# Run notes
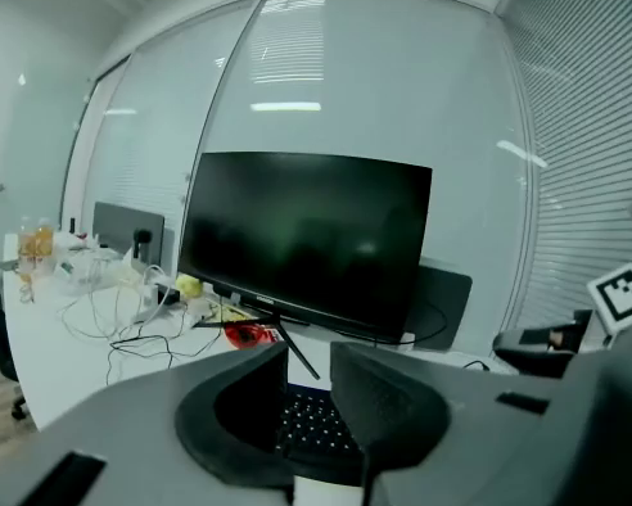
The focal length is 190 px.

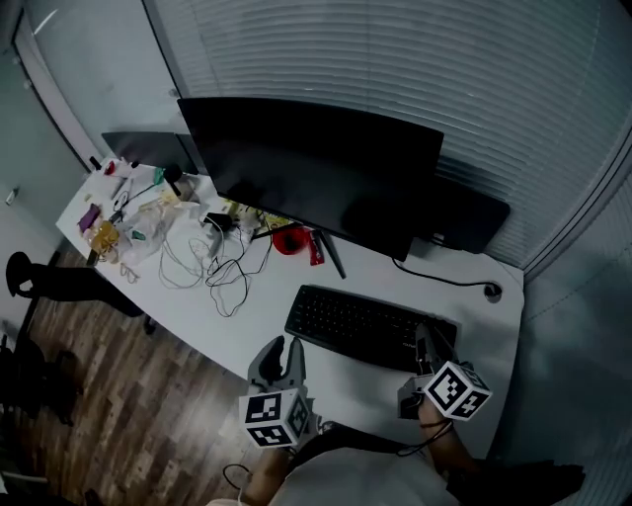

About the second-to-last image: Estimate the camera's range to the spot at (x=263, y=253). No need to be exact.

Around 17 in.

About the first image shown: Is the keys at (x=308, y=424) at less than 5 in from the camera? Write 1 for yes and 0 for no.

0

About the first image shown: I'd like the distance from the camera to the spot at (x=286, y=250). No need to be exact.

I'd say 17 in.

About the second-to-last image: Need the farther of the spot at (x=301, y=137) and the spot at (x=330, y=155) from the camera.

The spot at (x=301, y=137).

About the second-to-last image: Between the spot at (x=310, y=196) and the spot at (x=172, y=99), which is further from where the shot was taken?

I think the spot at (x=172, y=99).

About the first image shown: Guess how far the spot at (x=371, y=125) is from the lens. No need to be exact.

Maybe 22 in.

